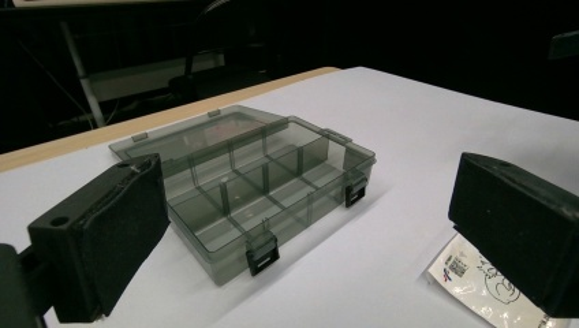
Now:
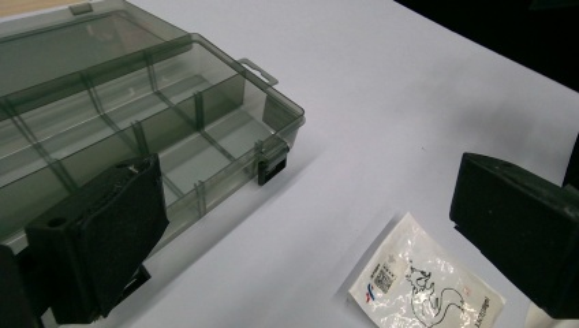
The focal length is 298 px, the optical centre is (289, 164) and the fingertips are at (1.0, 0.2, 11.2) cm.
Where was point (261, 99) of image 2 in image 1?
[341, 153]
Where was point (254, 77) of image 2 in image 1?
[335, 138]
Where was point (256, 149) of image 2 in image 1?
[344, 176]
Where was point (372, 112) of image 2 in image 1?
[430, 159]
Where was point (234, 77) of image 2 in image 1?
[320, 138]
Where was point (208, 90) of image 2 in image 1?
[304, 147]
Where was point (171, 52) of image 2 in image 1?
[275, 129]
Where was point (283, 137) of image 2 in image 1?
[361, 169]
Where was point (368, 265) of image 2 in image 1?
[441, 255]
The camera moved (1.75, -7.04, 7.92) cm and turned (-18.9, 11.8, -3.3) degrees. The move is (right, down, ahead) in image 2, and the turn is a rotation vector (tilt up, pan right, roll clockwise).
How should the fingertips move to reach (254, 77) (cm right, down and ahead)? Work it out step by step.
Same point in image 1: (335, 138)
Lens distortion: small
With the camera's turn undone = (335, 138) rotated by (18.9, -11.8, 3.3) degrees = (279, 34)
Parallax in y = 34 - 77 = -43 px
Pixels from centre = 34 - 164 = -130 px
Depth = (focal length · move down - pixels from centre · move ahead) / parallax = (298 · (-7.04) - (-130) · 7.92) / (-43) = (-2097.92 - (-1029.6)) / (-43) = -1068.32 / (-43) = 24.8 cm
Right of the camera = (x - centre x) · depth / focal length = (254 - 289) · 24.8 / 298 = -2.9 cm
Down from the camera = (y - centre y) · depth / focal length = (77 - 164) · 24.8 / 298 = -7.2 cm
Offset = (right, down, depth) - fingertips = (-2.9, -7.2, 24.8) - (1.0, 0.2, 11.2) = (-3.9, -7.4, 13.6) cm
Between the fingers? no
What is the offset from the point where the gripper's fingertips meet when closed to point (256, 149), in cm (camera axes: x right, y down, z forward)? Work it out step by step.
Same point in image 1: (344, 176)
Lens distortion: small
With the camera's turn undone = (344, 176) rotated by (18.9, -11.8, 3.3) degrees = (285, 77)
Parallax in y = 77 - 149 = -72 px
Pixels from centre = 77 - 164 = -87 px
Depth = (focal length · move down - pixels from centre · move ahead) / parallax = (298 · (-7.04) - (-87) · 7.92) / (-72) = (-2097.92 - (-689.04)) / (-72) = -1408.88 / (-72) = 19.6 cm
Right of the camera = (x - centre x) · depth / focal length = (256 - 289) · 19.6 / 298 = -2.2 cm
Down from the camera = (y - centre y) · depth / focal length = (149 - 164) · 19.6 / 298 = -1.0 cm
Offset = (right, down, depth) - fingertips = (-2.2, -1.0, 19.6) - (1.0, 0.2, 11.2) = (-3.2, -1.2, 8.4) cm
Between the fingers? no
